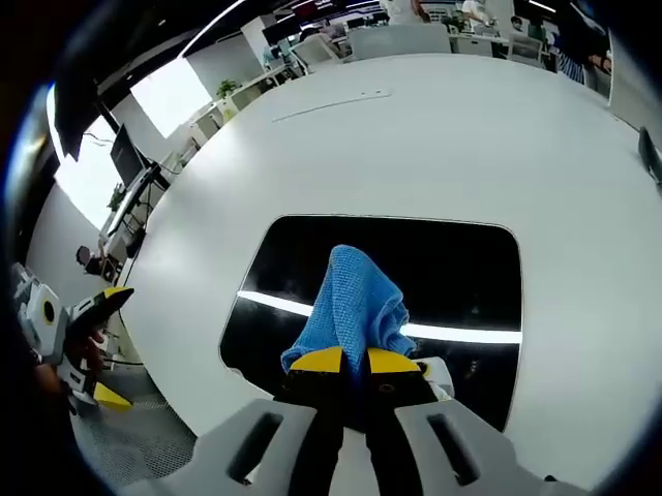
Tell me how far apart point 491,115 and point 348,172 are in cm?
26.0

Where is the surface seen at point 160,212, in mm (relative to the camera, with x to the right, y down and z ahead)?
(-533, -113, 474)

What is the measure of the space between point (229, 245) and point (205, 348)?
129mm

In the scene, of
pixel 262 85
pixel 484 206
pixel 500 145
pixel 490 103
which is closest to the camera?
pixel 484 206

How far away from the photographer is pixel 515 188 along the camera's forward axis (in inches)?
6.21

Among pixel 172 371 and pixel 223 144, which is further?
pixel 223 144

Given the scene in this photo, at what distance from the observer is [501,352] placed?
9.7 cm

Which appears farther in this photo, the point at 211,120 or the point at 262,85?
the point at 211,120

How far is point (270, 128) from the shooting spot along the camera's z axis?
1.427ft

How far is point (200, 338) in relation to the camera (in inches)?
7.36

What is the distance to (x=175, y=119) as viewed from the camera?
9.871ft

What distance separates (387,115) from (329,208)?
213 mm

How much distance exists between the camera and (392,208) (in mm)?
191

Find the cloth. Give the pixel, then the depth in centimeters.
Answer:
[350,302], 11.3 centimeters

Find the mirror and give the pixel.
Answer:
(455,271)

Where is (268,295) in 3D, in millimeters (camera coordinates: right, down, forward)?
(-63, 39, 180)

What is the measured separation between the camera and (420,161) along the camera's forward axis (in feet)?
0.70

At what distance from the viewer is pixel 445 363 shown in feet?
0.36

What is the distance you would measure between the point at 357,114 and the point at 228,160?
0.30 metres
